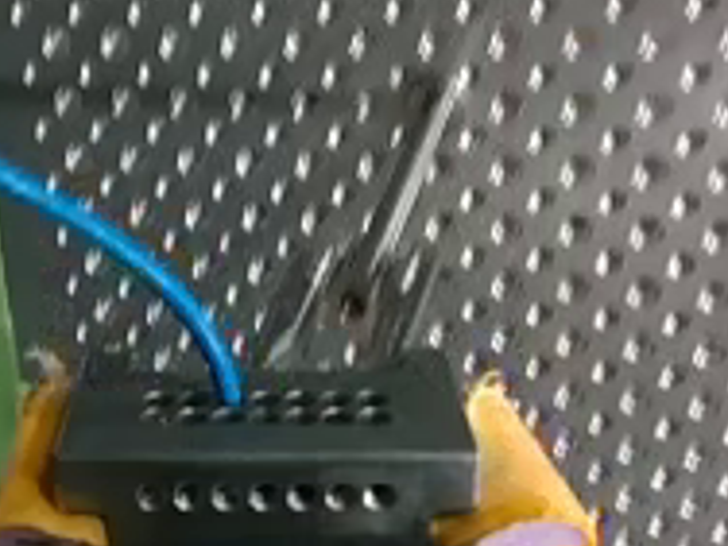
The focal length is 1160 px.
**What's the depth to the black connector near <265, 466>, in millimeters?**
110 millimeters

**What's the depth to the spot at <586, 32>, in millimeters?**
331 millimeters

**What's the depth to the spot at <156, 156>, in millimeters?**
374 millimeters

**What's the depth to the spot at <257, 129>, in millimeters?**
362 millimeters

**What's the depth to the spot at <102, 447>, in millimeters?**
110 millimeters

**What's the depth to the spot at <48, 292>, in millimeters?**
410 millimeters

